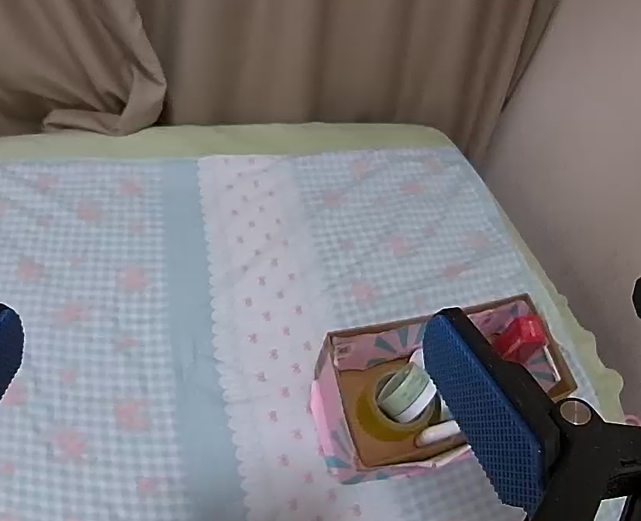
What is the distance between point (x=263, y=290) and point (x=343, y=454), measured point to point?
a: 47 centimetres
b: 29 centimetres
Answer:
b
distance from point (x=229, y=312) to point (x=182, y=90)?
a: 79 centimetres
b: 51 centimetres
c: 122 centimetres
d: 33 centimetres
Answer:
b
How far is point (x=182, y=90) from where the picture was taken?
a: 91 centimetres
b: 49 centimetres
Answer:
a
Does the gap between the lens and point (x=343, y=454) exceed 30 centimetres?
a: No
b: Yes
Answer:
b
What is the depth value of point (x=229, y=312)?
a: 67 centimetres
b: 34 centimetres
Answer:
a
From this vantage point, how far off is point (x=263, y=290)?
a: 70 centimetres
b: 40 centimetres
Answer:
a
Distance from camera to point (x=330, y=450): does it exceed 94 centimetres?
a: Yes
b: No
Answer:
b
